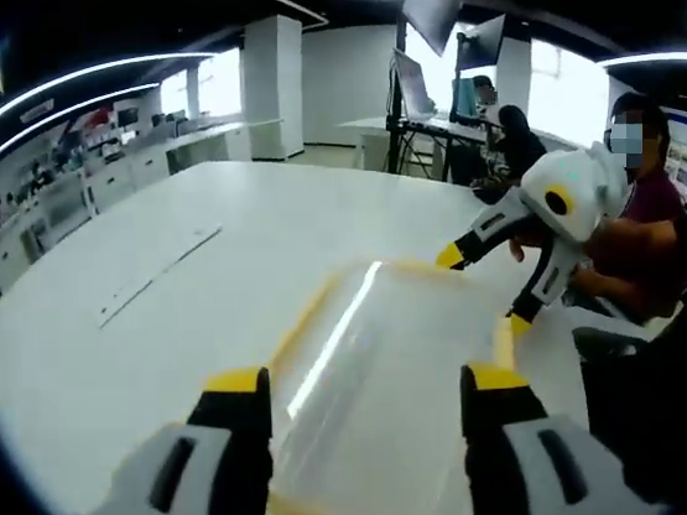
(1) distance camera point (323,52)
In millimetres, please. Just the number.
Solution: 3841
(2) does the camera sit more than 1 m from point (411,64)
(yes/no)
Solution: no
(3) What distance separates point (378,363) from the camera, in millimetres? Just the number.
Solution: 224
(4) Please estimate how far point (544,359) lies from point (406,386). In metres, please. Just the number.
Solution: 0.16
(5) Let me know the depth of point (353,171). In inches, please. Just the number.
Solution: 29
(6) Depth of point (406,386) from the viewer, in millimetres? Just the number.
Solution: 202
